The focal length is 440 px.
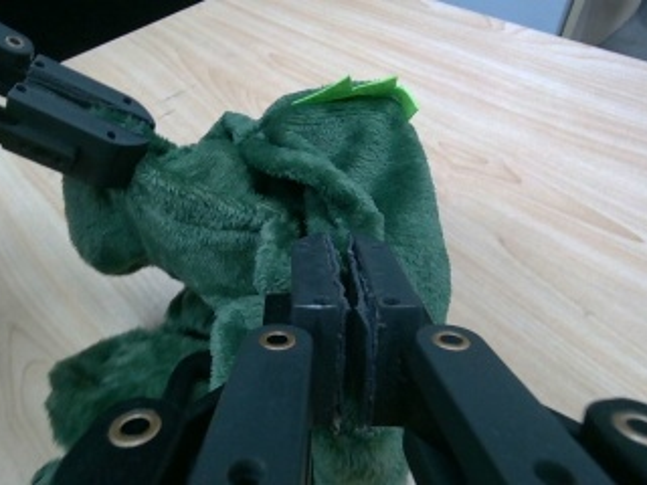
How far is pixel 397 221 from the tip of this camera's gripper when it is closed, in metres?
0.02

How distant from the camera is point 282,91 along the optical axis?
36.5cm

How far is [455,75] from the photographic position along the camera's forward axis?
0.37 meters

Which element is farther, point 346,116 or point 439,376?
point 346,116

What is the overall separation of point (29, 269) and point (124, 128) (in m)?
0.17

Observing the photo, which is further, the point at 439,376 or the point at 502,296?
the point at 502,296

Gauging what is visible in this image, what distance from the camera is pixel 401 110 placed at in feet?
0.49

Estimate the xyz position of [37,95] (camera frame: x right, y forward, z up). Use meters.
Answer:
(-0.086, 0.127, 0.044)

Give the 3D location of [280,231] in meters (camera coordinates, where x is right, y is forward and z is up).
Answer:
(-0.011, 0.113, 0.003)

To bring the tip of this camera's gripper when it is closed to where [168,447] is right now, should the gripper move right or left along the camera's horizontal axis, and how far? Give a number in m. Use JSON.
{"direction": "left", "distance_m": 0.021}

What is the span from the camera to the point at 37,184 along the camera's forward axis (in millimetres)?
307

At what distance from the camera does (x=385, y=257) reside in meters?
0.09

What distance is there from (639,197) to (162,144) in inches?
10.69

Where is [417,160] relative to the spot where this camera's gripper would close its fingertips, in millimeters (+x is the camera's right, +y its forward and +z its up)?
(26, 23, 31)

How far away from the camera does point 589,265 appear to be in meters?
0.24

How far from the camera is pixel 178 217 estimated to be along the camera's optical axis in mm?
128

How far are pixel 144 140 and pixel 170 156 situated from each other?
15 mm

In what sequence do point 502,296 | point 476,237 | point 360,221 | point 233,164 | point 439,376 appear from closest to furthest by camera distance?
point 439,376 → point 360,221 → point 233,164 → point 502,296 → point 476,237

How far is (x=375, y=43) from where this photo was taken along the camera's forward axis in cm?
41.0

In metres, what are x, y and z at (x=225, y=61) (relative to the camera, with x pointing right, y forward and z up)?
(-0.092, 0.406, 0.169)

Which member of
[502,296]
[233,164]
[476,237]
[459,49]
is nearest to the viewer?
[233,164]

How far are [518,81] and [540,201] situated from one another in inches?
5.28

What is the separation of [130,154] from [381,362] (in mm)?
96

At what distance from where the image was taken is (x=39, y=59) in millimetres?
138

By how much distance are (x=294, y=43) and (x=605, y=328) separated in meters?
0.35

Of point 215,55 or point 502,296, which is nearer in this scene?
point 502,296

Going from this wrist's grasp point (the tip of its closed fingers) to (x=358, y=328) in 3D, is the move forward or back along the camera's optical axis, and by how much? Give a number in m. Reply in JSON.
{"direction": "back", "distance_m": 0.031}
